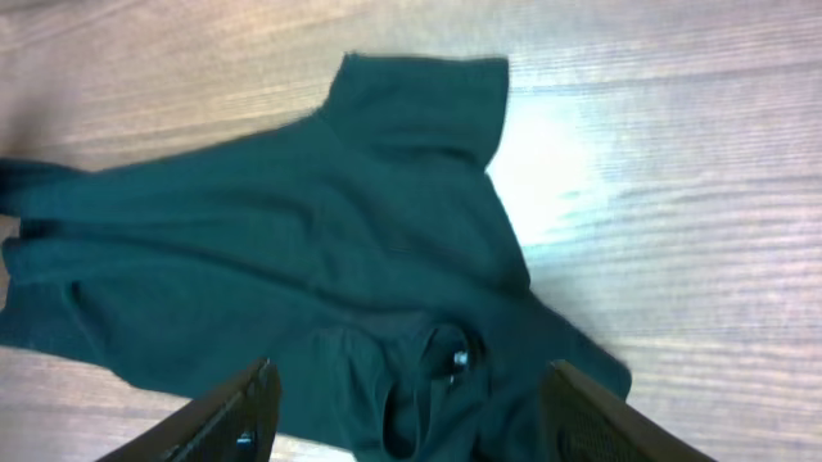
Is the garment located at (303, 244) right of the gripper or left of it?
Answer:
left
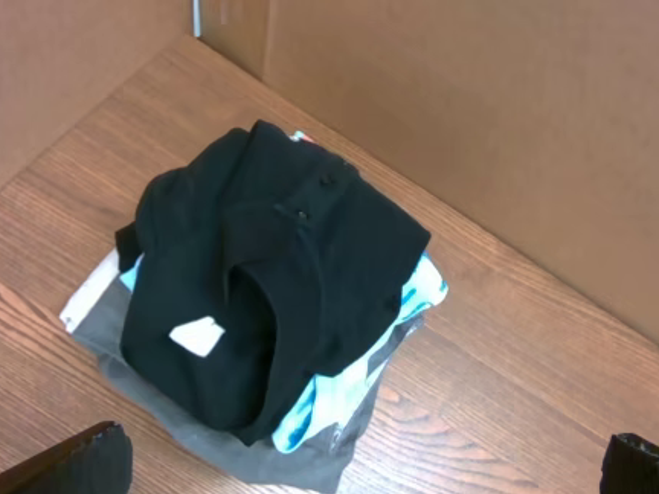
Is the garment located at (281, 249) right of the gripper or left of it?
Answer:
left
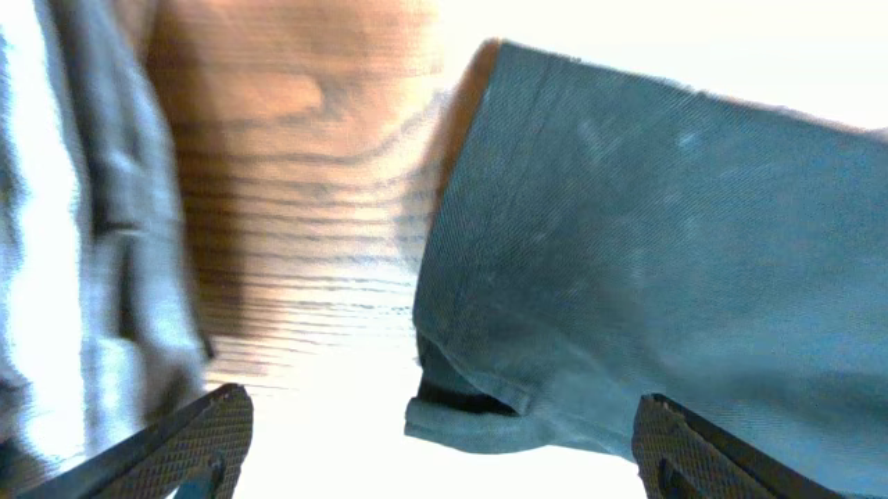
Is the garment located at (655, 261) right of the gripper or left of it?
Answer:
right
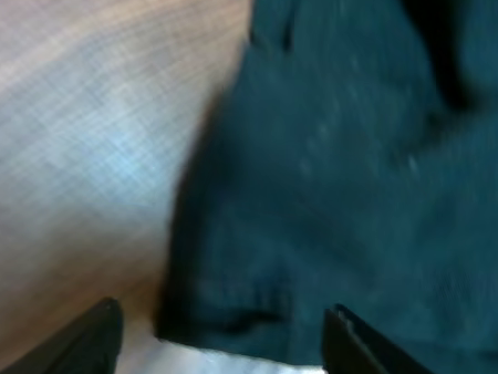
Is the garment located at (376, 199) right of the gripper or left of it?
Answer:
right
